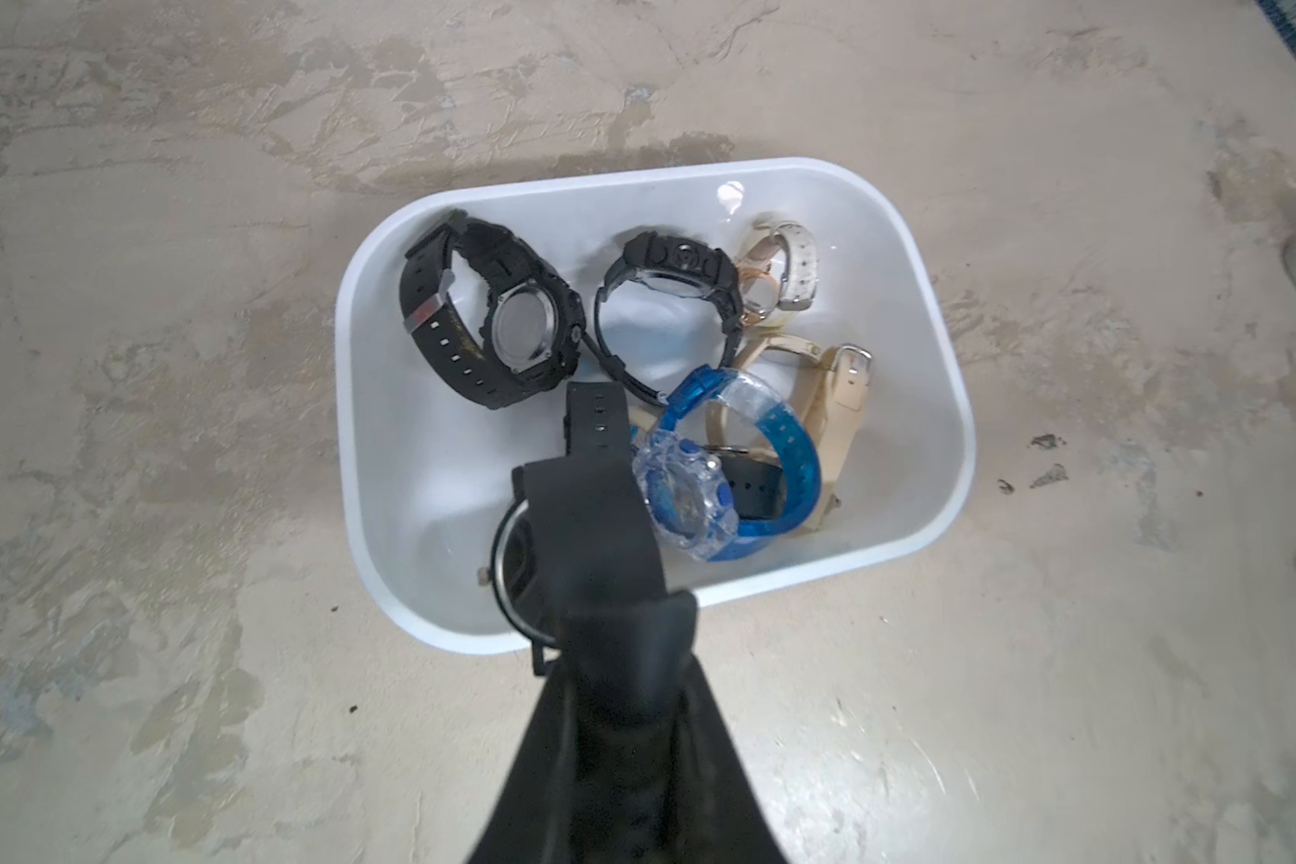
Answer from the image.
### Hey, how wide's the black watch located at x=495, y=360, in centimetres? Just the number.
7.4

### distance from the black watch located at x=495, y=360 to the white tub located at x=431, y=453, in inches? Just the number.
2.9

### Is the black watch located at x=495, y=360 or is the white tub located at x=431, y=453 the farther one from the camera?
white tub

